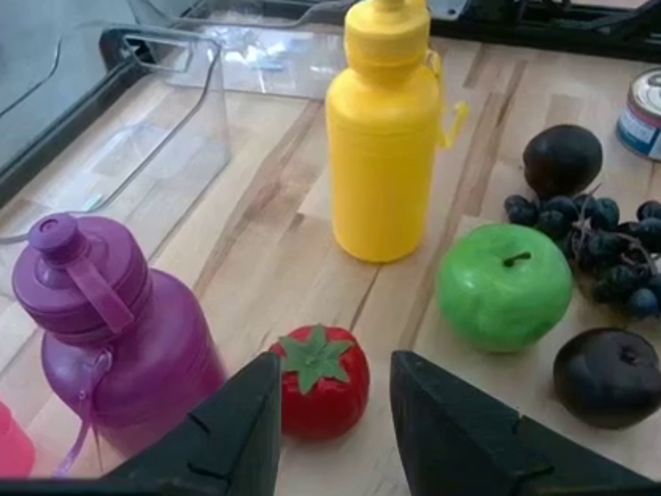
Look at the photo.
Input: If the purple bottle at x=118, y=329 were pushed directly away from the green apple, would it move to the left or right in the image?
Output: left
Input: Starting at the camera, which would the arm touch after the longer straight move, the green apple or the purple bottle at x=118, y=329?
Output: the green apple
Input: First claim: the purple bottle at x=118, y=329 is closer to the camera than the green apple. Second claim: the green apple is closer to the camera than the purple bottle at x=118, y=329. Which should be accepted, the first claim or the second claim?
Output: the first claim
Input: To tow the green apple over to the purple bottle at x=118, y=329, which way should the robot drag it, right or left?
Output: left
